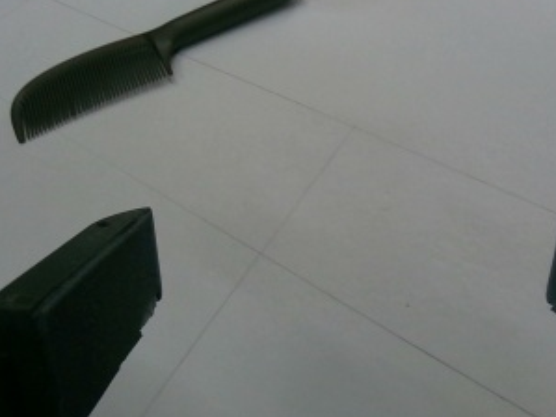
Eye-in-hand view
closer to camera (the spot at pixel (335, 282) vs the spot at pixel (270, 187)): The spot at pixel (335, 282)
the spot at pixel (410, 198) depth value: 8.1in
distance camera to the spot at pixel (514, 352): 6.4in
closer: the spot at pixel (138, 95) or the spot at pixel (348, 248): The spot at pixel (348, 248)
the spot at pixel (170, 239) observed depth: 8.6in
